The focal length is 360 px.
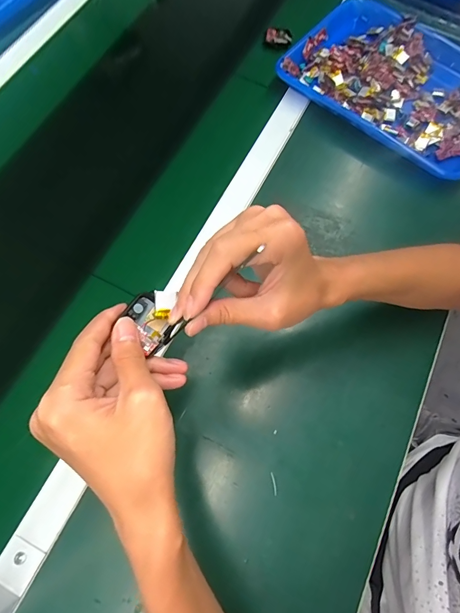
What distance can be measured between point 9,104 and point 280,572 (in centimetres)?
76.1

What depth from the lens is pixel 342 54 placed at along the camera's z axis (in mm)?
592

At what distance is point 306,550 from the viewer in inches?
13.97

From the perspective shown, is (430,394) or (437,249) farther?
(430,394)

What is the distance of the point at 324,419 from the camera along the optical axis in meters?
0.411

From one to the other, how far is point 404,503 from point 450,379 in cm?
85.6

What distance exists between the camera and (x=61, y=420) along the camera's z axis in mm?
201

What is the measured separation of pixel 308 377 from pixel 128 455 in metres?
0.274

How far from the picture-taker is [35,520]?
0.368 m

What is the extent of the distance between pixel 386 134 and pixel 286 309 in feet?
1.388

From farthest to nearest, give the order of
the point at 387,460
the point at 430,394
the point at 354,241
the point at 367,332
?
1. the point at 430,394
2. the point at 354,241
3. the point at 367,332
4. the point at 387,460

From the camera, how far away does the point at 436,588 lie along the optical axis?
0.268 metres

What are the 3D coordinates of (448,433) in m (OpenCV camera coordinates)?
(0.347, 0.202, 0.553)

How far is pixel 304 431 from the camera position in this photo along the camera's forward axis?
1.317 ft

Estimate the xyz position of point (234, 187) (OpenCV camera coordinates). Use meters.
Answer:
(0.009, -0.216, 0.670)

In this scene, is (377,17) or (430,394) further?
(430,394)

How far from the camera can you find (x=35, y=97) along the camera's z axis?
0.624 metres

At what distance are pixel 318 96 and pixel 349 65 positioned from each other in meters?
0.077

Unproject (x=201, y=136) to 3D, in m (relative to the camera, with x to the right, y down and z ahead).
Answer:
(-0.047, -0.279, 0.612)

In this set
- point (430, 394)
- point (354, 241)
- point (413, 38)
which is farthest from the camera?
point (430, 394)

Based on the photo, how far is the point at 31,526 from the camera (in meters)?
0.365

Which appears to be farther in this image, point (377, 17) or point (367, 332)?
point (377, 17)

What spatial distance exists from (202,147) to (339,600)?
2.053ft
